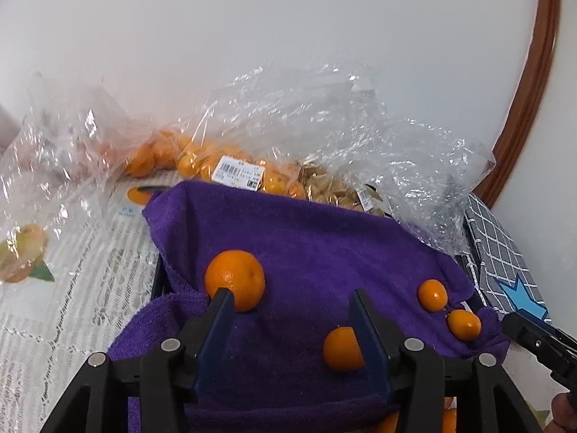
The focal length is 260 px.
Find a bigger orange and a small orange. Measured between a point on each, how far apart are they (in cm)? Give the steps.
Bigger orange: at (234, 281), depth ≈ 16.1 cm
Small orange: at (341, 349), depth ≈ 15.2 cm
Offset across the image ≈ 8.0 cm
Depth offset = 16.1 - 15.2 = 0.9 cm
Distance = √(offset across the image² + depth offset²) = √(8.0² + 0.9²) = 8.1 cm
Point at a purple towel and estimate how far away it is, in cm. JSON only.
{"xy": [318, 238], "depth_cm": 28.8}
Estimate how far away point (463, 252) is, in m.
0.298
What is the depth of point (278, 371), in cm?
15.2
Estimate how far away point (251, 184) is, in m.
0.305
